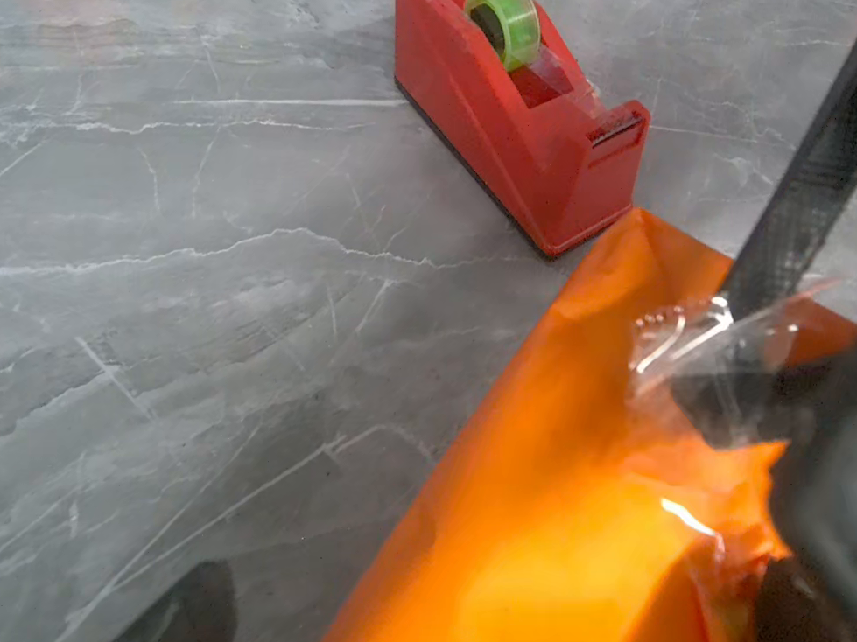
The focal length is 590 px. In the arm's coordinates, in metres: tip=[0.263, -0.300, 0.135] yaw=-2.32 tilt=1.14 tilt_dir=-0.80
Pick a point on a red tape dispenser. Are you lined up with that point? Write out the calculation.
Red tape dispenser: at (489, 73)
Going straight down, the gripper lands at: (506, 587)
Error right in the picture ≈ -0.001 m
Error up in the picture ≈ 0.217 m
Picture right, in the arm's axes = (cos(yaw), sin(yaw)) = (cos(-2.32), sin(-2.32)) = (-0.681, -0.732)
Picture up, in the arm's axes = (-sin(yaw), cos(yaw)) = (0.732, -0.681)
Move = error right × picture right + error up × picture up = -0.001 × (-0.681, -0.732) + 0.217 × (0.732, -0.681) = (0.160, -0.147) m
New position = tip + move = (0.263, -0.300) + (0.160, -0.147) = (0.423, -0.447) m
Distance to move = √(0.160² + (-0.147)²) = 0.217 m
Lined up (within 0.02 m)? 0.217 ≥ 0.02, so no
